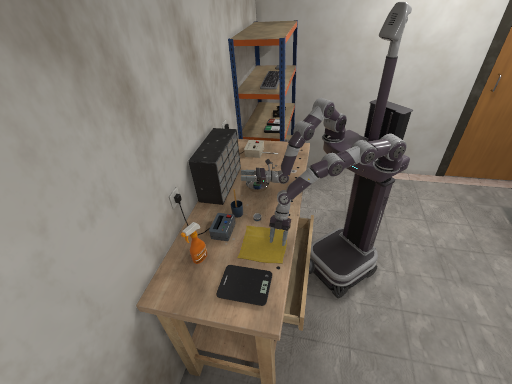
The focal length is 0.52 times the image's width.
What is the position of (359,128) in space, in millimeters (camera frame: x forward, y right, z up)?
(3032, 1138, 698)

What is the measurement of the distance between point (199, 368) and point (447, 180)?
3.105 meters

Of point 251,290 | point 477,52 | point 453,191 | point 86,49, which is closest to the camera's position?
point 86,49

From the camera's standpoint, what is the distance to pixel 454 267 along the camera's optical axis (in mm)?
2228

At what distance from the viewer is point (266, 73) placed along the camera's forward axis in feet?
8.290

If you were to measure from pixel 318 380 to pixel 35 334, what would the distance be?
1546 mm

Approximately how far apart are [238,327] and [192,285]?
0.288 metres

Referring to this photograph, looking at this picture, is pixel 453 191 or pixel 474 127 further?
pixel 453 191

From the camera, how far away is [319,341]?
1.849 m

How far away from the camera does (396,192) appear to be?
117.68 inches

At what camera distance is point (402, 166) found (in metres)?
1.440

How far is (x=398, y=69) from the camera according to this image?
2.596 metres

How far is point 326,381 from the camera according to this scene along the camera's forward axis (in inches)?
65.69

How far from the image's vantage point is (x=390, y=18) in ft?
3.885

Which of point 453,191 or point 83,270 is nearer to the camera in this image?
point 83,270

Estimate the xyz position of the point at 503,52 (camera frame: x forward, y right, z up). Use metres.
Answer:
(2.344, 2.104, 1.186)

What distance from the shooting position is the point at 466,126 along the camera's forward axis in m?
2.776

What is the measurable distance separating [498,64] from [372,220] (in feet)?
6.340

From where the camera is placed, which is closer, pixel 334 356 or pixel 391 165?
pixel 391 165

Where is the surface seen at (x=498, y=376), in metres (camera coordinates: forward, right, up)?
(1.637, 1.440, -1.096)

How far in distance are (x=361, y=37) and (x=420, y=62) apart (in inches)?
23.18

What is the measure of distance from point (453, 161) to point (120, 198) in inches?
132.20

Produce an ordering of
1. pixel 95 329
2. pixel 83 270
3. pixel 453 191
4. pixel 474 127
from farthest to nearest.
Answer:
pixel 453 191, pixel 474 127, pixel 95 329, pixel 83 270
